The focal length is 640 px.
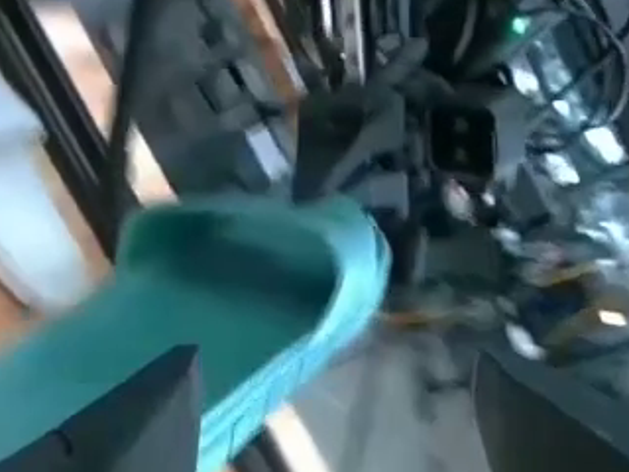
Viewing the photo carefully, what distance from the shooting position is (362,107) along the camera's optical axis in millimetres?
332

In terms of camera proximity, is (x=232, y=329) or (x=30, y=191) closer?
(x=232, y=329)

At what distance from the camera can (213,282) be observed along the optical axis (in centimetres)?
28.9

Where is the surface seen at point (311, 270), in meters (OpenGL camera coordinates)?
(-0.002, -0.015, -0.275)

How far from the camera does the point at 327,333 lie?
252mm

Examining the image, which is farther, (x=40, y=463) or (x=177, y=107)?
(x=177, y=107)

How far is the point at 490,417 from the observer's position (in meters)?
0.10

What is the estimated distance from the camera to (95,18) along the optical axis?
0.77 meters

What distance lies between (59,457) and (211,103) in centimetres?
285.7

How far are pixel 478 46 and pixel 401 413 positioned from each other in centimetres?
388.1

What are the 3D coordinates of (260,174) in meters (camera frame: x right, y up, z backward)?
(-0.248, 0.279, -2.913)

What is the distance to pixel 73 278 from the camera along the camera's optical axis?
0.52 meters

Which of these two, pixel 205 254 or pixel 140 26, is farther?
pixel 140 26

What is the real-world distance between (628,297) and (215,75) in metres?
3.22

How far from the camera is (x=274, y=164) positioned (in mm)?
3023

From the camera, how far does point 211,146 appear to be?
8.711 feet
